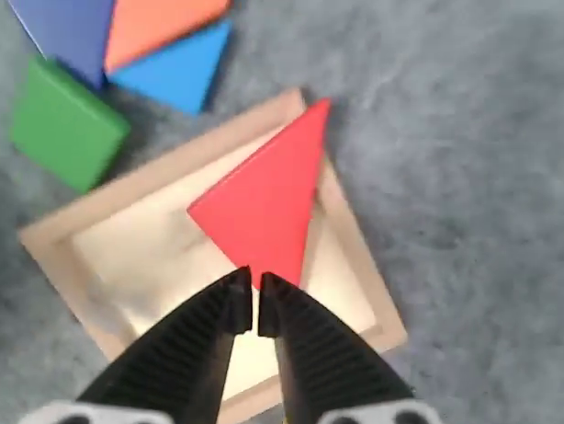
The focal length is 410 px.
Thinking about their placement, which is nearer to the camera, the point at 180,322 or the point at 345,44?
the point at 180,322

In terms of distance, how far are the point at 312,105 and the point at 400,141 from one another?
4.1 cm

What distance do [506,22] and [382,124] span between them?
6.3 cm

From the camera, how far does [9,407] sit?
19.6 cm

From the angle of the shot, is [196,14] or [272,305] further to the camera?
[196,14]

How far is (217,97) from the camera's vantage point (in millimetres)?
168

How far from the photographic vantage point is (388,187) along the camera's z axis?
0.591 ft

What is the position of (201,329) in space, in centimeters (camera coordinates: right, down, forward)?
(-1.9, 2.8, 9.9)

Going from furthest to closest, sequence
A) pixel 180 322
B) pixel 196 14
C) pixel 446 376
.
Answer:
pixel 446 376
pixel 196 14
pixel 180 322

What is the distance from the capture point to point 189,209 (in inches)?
6.56

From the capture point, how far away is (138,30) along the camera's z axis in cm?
15.6

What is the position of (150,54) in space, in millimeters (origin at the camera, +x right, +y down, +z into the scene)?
(-50, -59, 159)

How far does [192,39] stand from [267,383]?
0.152 metres

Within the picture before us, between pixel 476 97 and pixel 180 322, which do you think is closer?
pixel 180 322

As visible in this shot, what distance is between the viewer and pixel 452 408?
8.30 inches

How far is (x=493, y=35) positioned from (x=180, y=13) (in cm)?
12.4

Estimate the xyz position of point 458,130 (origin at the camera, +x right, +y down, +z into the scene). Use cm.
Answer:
(7.5, -3.5, 17.6)

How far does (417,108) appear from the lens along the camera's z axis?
0.173m

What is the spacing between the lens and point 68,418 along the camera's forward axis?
0.232 feet

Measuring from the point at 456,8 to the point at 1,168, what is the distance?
0.194 meters

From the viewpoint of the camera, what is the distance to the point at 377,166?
178mm

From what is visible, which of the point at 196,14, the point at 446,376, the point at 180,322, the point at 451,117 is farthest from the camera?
the point at 446,376
